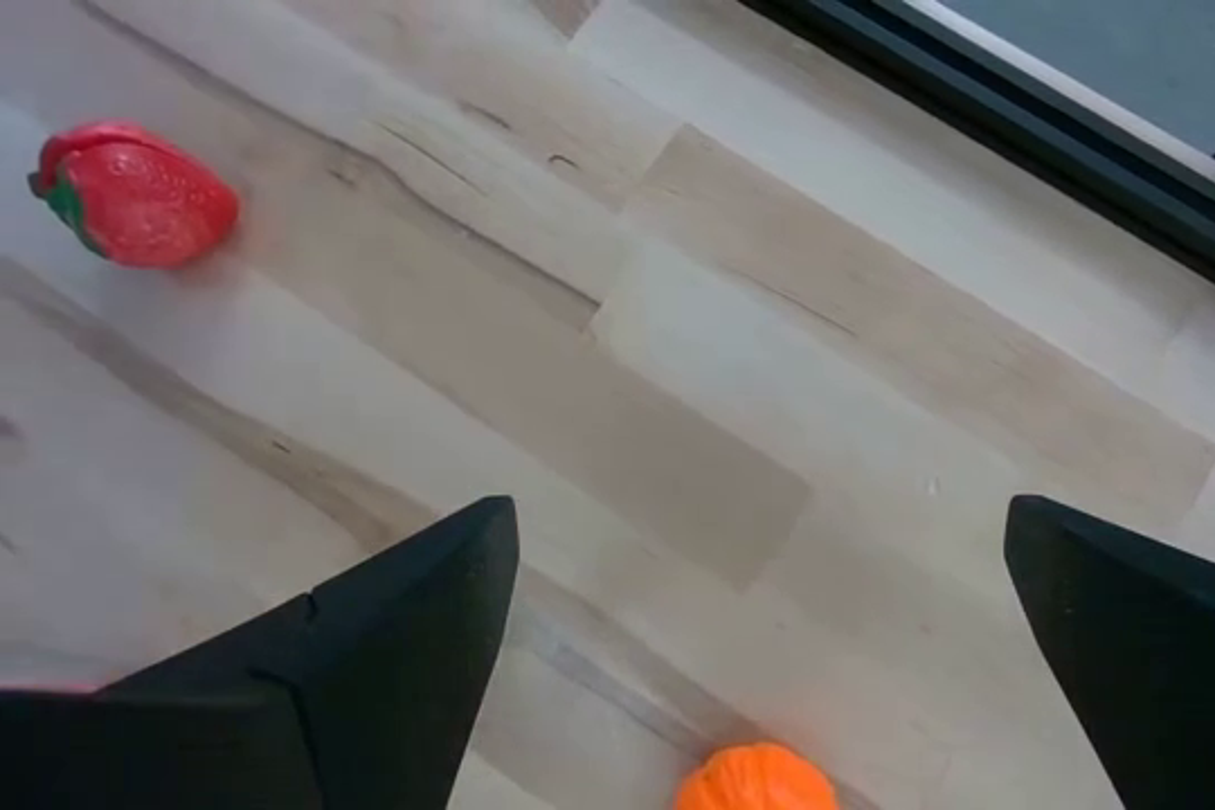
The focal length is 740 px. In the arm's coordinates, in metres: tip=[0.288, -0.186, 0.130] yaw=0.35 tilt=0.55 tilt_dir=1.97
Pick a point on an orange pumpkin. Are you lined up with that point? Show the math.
Orange pumpkin: pixel (754, 777)
Spot straight below the gripper: (760, 537)
Gap right in the image ≈ -0.003 m
Gap up in the image ≈ -0.068 m
Image right, in the arm's axes = (cos(yaw), sin(yaw)) = (cos(0.35), sin(0.35)) = (0.939, 0.343)
Image up, in the arm's axes = (-sin(yaw), cos(yaw)) = (-0.343, 0.939)
Move = gap right * image right + gap up * image up = -0.003 * (0.939, 0.343) + (-0.068) * (-0.343, 0.939) = (0.021, -0.065) m
New position = tip + move = (0.288, -0.186) + (0.021, -0.065) = (0.309, -0.251) m
Length of the move = sqrt(0.021^2 + (-0.065)^2) = 0.068 m
Lined up (within 0.02 m)? 0.068 >= 0.02, so no
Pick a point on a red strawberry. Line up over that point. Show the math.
Red strawberry: pixel (129, 190)
Spot straight below the gripper: (760, 537)
Gap right in the image ≈ -0.197 m
Gap up in the image ≈ 0.104 m
Image right, in the arm's axes = (cos(yaw), sin(yaw)) = (cos(0.35), sin(0.35)) = (0.939, 0.343)
Image up, in the arm's axes = (-sin(yaw), cos(yaw)) = (-0.343, 0.939)
Move = gap right * image right + gap up * image up = -0.197 * (0.939, 0.343) + 0.104 * (-0.343, 0.939) = (-0.221, 0.030) m
New position = tip + move = (0.288, -0.186) + (-0.221, 0.030) = (0.067, -0.156) m
Length of the move = sqrt((-0.221)^2 + 0.030^2) = 0.223 m
Lined up before moving (within 0.02 m)? 0.223 >= 0.02, so no
